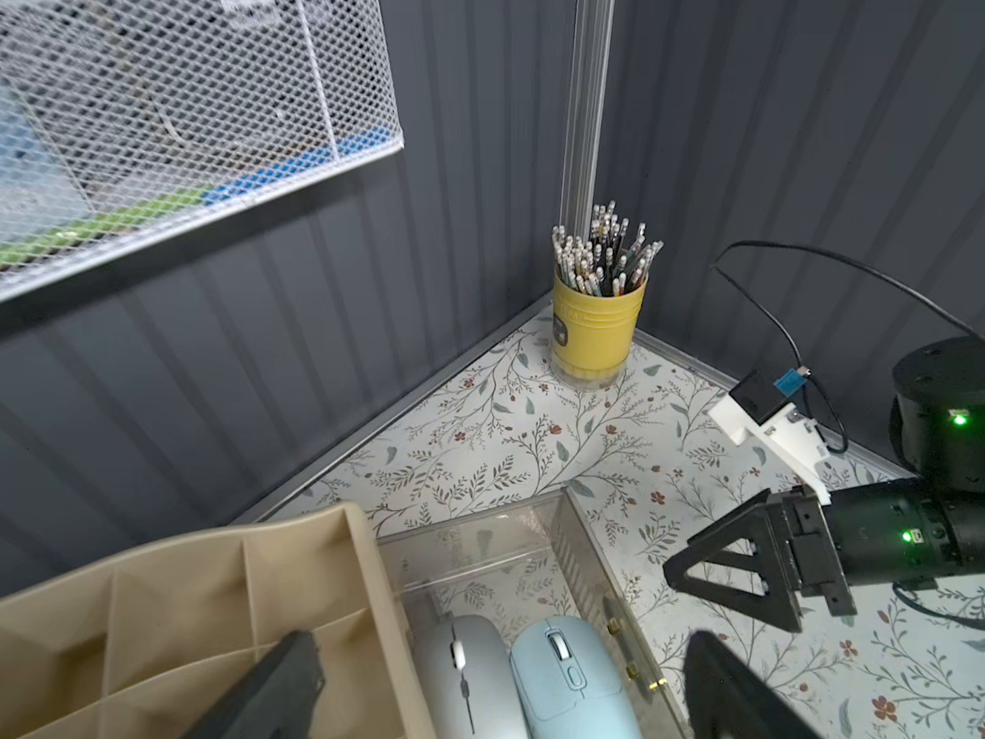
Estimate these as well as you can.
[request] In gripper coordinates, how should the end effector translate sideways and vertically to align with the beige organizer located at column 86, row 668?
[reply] left: 19.2cm, then down: 11.4cm
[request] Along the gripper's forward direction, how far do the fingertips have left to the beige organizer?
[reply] 7.3cm
